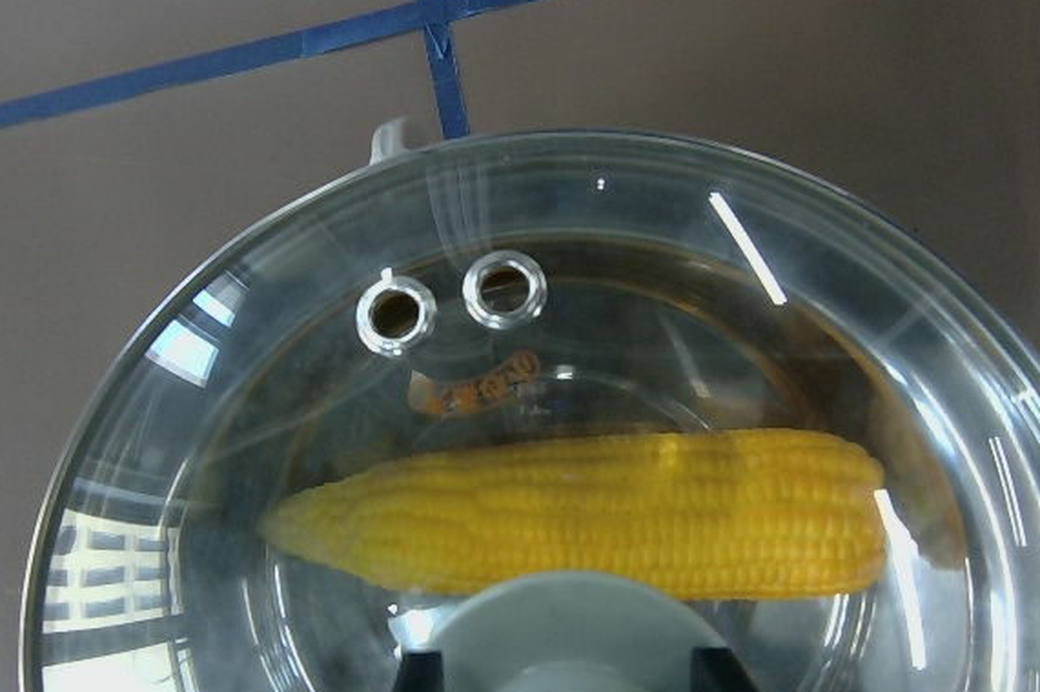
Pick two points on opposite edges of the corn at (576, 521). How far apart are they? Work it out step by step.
Physical size ≈ 17.1 cm
Edge pixels: (265, 533), (878, 510)
Size in pixels = sqrt((878 - 265)^2 + (533 - 510)^2) = 613 px
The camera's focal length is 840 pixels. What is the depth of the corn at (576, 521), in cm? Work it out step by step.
Depth = focal length * physical size / size in pixels = 840 * 17.1 / 613 = 23.4 cm
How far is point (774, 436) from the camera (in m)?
0.24
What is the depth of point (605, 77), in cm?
30.8
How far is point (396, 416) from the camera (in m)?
0.26
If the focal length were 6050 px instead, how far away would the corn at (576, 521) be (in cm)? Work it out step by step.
Depth = focal length * physical size / size in pixels = 6050 * 17.1 / 613 = 168.8 cm
